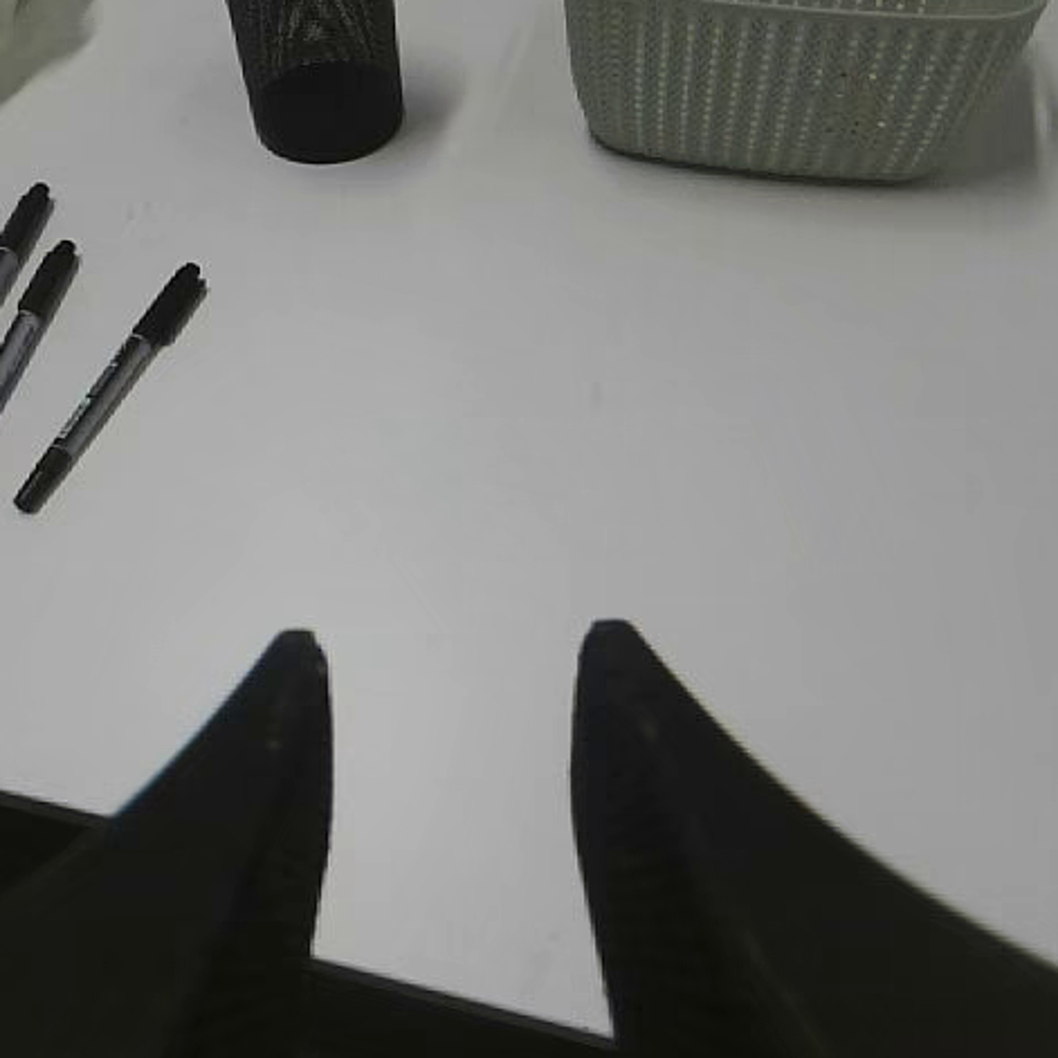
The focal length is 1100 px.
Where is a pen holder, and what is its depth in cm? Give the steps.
Location: (311, 79)
Opposite edges: (243, 78), (397, 65)
Size in pixels = √((397 − 243)² + (78 − 65)²) = 155 px
Physical size ≈ 7.1 cm
Depth = focal length × physical size / size in pixels = 1100 × 7.1 / 155 = 50.4 cm
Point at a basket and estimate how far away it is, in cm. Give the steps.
Location: (800, 64)
Opposite edges: (576, 85), (1000, 85)
Size in pixels = 1000 − 576 = 424 px
Physical size ≈ 17.2 cm
Depth = focal length × physical size / size in pixels = 1100 × 17.2 / 424 = 44.6 cm
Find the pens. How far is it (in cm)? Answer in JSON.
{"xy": [5, 360], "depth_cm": 45.0}
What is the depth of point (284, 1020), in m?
0.094
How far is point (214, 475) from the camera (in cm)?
41.8
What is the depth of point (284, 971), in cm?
9.3
